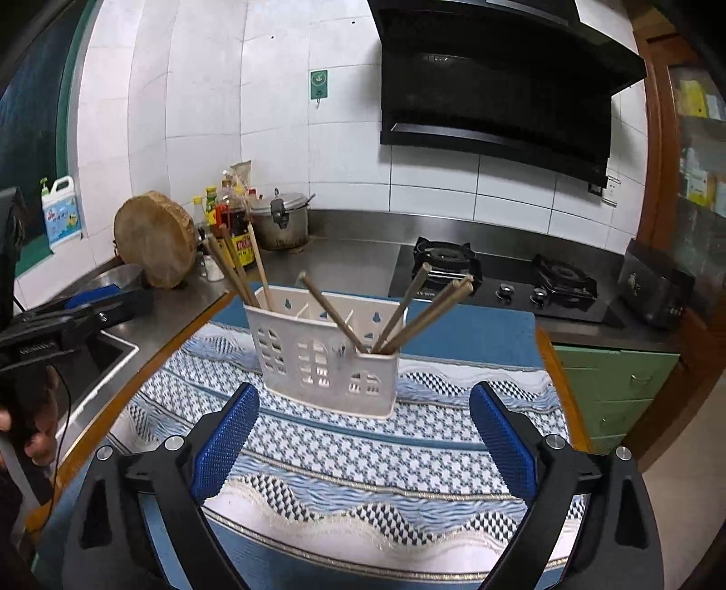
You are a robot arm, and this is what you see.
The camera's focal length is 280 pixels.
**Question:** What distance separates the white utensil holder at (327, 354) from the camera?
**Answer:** 0.310 m

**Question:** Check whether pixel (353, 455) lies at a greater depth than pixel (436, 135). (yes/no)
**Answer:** no

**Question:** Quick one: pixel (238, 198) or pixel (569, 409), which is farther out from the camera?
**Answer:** pixel (238, 198)

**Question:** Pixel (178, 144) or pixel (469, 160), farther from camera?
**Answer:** pixel (469, 160)

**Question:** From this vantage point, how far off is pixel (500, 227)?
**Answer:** 0.939 m

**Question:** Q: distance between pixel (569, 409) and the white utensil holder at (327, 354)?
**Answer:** 0.387 m

